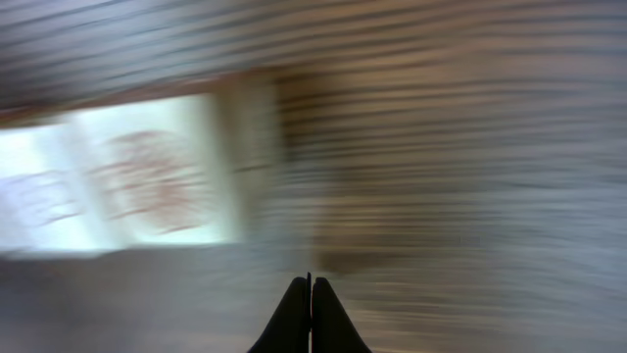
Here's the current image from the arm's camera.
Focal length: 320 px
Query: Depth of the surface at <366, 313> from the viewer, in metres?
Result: Looks like 0.108 m.
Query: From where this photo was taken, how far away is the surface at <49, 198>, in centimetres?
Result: About 7.2 cm from the camera.
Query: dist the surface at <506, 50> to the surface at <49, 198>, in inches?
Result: Around 4.2 in, point to point.
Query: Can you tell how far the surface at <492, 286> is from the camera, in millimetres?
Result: Looks like 94 mm.
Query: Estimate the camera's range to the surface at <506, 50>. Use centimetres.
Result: It's roughly 6.6 cm from the lens.
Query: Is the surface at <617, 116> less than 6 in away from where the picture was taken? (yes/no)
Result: Yes
